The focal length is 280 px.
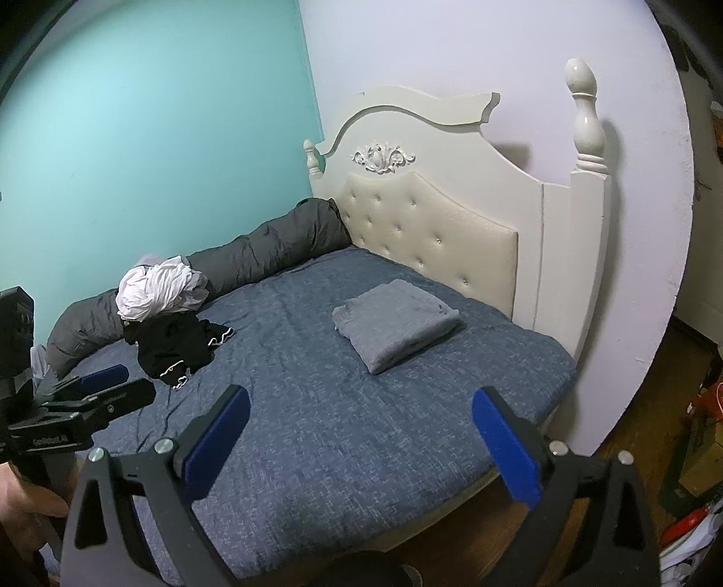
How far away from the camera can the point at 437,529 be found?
67.0 cm

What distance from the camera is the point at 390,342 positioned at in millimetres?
551

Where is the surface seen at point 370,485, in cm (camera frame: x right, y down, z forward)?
(1.4, 26.3, 34.9)

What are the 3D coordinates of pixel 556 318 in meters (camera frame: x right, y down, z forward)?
(0.418, 0.023, 0.483)

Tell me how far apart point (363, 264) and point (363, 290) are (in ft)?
0.64

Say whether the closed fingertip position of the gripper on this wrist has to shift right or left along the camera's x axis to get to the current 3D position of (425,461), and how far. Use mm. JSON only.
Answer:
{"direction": "right", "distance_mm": 97}

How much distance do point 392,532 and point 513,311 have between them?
0.55 meters

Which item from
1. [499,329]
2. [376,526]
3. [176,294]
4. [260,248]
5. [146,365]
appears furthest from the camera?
[260,248]

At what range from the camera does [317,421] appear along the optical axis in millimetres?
486

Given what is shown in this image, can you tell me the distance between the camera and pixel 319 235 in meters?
1.18

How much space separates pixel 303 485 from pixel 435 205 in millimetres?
704

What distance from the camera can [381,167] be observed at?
2.742 ft

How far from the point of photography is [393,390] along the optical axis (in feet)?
1.66

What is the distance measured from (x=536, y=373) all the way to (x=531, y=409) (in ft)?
0.25

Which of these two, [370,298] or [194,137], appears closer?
[370,298]

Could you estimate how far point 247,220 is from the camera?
1378mm

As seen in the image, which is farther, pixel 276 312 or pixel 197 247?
pixel 197 247

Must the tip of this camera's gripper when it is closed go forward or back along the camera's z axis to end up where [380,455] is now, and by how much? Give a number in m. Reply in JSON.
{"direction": "forward", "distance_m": 0.262}

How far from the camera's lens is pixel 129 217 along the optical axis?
3.362 ft

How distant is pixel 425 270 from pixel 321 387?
0.49 meters

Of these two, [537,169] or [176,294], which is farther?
[176,294]

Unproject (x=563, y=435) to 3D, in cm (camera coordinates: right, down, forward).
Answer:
(63.1, 40.0, 62.0)

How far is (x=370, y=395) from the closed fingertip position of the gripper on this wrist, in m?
0.40

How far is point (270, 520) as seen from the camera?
1.028ft

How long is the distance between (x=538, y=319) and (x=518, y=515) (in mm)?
694

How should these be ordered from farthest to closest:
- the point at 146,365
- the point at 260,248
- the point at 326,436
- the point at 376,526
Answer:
the point at 260,248, the point at 146,365, the point at 326,436, the point at 376,526

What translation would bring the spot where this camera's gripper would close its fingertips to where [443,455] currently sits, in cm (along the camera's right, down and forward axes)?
(12.5, 18.9, 23.6)
